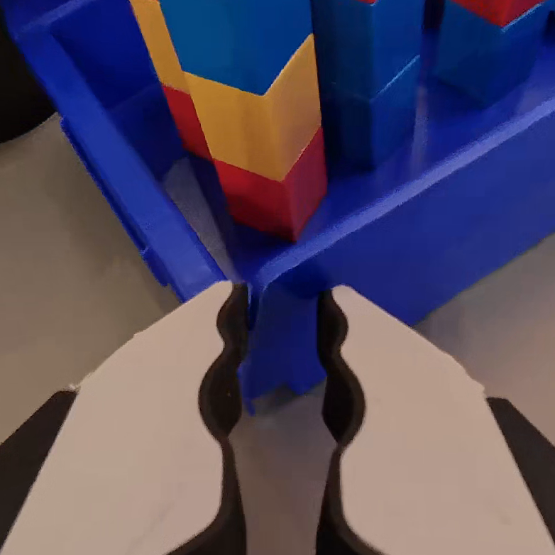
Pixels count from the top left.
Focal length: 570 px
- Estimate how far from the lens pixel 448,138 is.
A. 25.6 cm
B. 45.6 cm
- A.
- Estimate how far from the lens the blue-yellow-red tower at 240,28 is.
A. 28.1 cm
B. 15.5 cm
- B.
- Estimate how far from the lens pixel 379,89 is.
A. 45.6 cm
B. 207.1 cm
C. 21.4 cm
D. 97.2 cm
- C.
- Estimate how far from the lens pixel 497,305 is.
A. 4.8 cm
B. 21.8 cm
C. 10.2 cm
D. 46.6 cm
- B.
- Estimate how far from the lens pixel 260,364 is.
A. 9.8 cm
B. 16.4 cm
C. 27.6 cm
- B.
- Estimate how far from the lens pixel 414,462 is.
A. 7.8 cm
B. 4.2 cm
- A.
